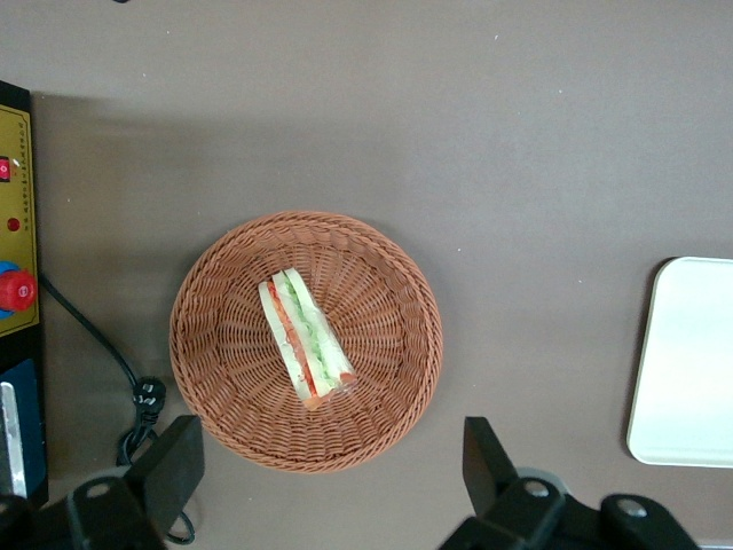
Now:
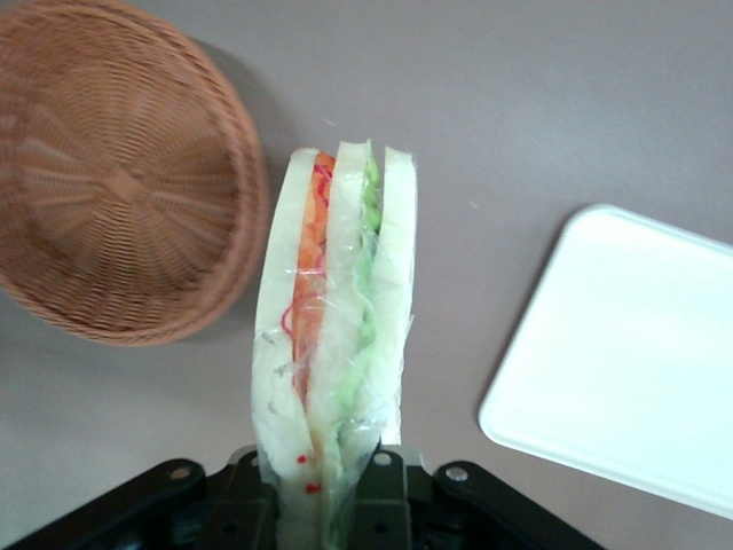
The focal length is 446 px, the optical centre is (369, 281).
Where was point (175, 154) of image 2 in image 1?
[349, 303]
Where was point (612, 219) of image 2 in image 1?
[692, 264]
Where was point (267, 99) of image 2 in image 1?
[410, 244]
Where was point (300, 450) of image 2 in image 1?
moved
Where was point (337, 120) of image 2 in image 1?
[466, 246]
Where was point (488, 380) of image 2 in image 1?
[626, 414]
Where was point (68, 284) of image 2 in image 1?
[274, 429]
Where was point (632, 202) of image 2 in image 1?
[699, 248]
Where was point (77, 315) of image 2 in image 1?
[293, 453]
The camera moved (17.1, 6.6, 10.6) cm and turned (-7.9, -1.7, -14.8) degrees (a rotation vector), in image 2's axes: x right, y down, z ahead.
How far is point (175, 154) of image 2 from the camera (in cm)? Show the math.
In image 1: (349, 303)
Lens distortion: small
Without the rotation = (349, 303) rotated by (7.9, 1.7, 14.8) degrees = (365, 238)
Disparity in x = 365 - 175 = 190 px
Pixels from centre = 365 - 369 = -4 px
Depth = (focal length · move right - pixels from centre · move ahead) / disparity = (446 · 17.1 - (-4) · 10.6) / 190 = (7626.6 - (-42.4)) / 190 = 7669 / 190 = 40.4 cm
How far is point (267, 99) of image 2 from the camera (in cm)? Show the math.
In image 1: (410, 244)
Lens distortion: small
Without the rotation = (410, 244) rotated by (7.9, 1.7, 14.8) degrees = (441, 195)
Disparity in x = 441 - 267 = 174 px
Pixels from centre = 441 - 369 = 72 px
Depth = (focal length · move right - pixels from centre · move ahead) / disparity = (446 · 17.1 - 72 · 10.6) / 174 = (7626.6 - 763.2) / 174 = 6863.4 / 174 = 39.4 cm
